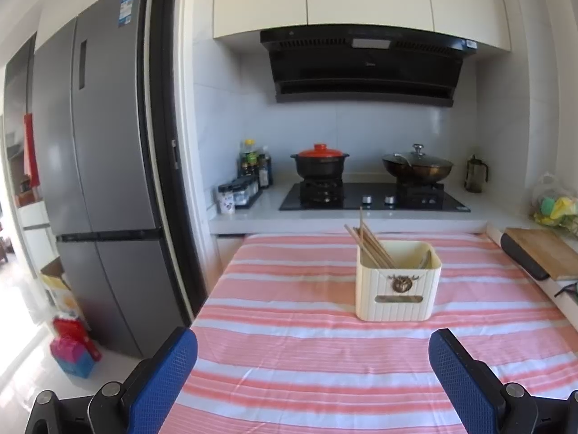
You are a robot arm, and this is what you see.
The horizontal direction the cream utensil holder located at (402, 293) must move in the image to reach the grey fridge located at (132, 291) is left.
Carrying the red-lidded pot located at (319, 163) to the grey fridge located at (132, 291) means a horizontal move to the left in the frame.
The way the grey fridge located at (132, 291) must go, vertically in the frame, to land at the red-lidded pot located at (319, 163) is up.
The cream utensil holder located at (402, 293) is the target; the vertical direction the red-lidded pot located at (319, 163) needs to travel in the image is down.
